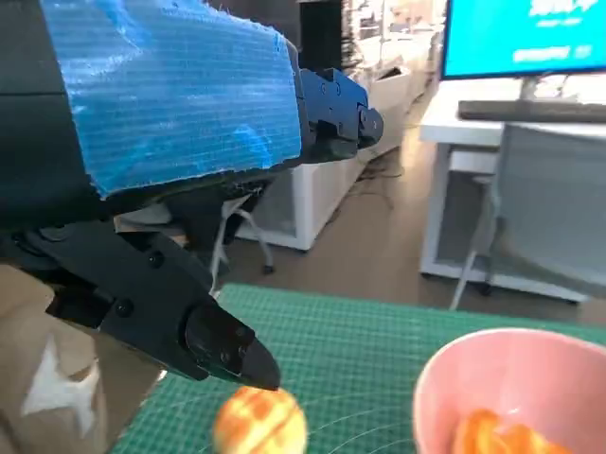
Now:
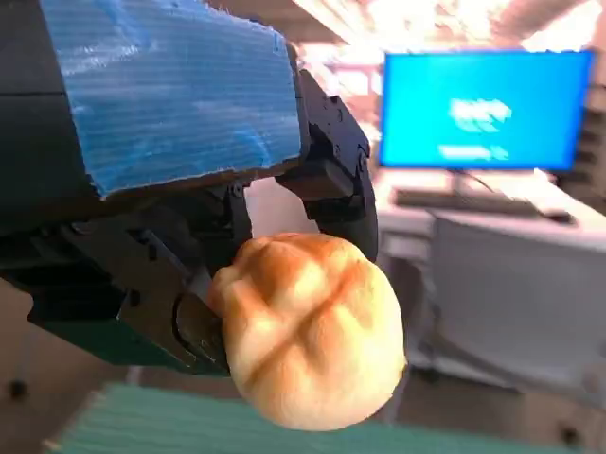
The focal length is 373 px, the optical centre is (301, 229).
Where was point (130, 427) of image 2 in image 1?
[248, 315]
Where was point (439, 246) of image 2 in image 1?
[509, 157]
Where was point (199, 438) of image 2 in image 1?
[308, 323]
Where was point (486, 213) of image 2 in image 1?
[560, 121]
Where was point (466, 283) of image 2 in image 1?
[536, 194]
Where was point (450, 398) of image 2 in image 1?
[505, 308]
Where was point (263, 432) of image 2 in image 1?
[363, 319]
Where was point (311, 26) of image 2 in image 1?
out of view
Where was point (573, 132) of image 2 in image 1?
out of view
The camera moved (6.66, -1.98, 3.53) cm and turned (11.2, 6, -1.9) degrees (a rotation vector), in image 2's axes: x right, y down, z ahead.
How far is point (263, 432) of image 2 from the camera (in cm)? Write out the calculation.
Same point in image 1: (363, 319)
Lens distortion: small
With the camera's turn undone = (363, 319) rotated by (-11.2, -6, 1.9) degrees = (322, 401)
Shift in x = 322 - 263 = 59 px
Pixels from centre = 322 - 301 = 21 px
Depth = (focal length × move right - pixels from centre × move ahead) / shift = (373 × 6.66 - 21 × 3.53) / 59 = (2484.18 - 74.13) / 59 = 2410.05 / 59 = 40.8 cm
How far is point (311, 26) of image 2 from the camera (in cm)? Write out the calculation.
Same point in image 1: out of view, so can't triangulate
Depth ≈ 265.0 cm
